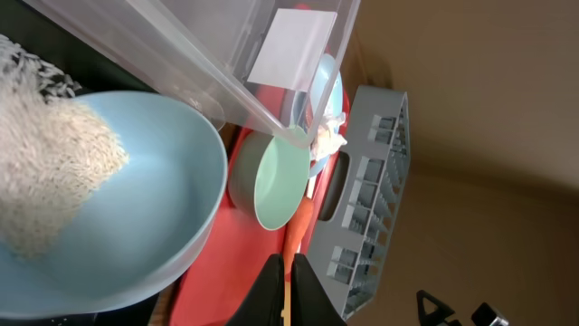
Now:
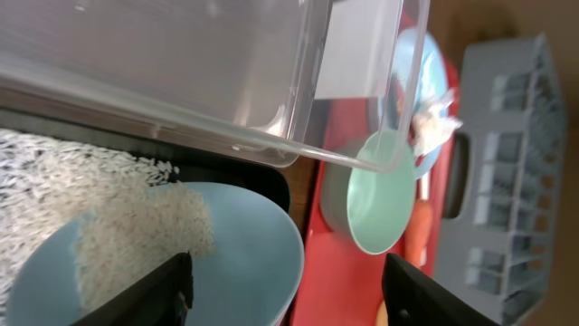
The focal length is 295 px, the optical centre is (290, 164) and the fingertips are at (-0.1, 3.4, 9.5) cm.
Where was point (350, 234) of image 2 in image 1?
[254, 207]
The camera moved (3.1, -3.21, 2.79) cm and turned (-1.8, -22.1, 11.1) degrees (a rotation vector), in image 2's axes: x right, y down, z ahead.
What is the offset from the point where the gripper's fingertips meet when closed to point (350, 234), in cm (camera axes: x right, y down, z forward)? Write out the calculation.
In image 1: (254, 207)
Lens distortion: small
Corrected for the turn = (254, 207) rotated by (1.8, 22.1, -11.1) degrees = (378, 194)
Shift in y = 194 - 234 = -40 px
Pixels from centre = 194 - 164 = 30 px
Depth = (focal length * move down - pixels from centre * move ahead) / shift = (295 * (-3.21) - 30 * 2.79) / (-40) = (-946.95 - 83.7) / (-40) = -1030.65 / (-40) = 25.8 cm
Right of the camera = (x - centre x) * depth / focal length = (350 - 290) * 25.8 / 295 = 5.2 cm
Down from the camera = (y - centre y) * depth / focal length = (234 - 164) * 25.8 / 295 = 6.1 cm
Offset = (right, down, depth) - fingertips = (5.2, 6.1, 25.8) - (-0.1, 3.4, 9.5) = (5.3, 2.7, 16.3) cm
Between the fingers? no
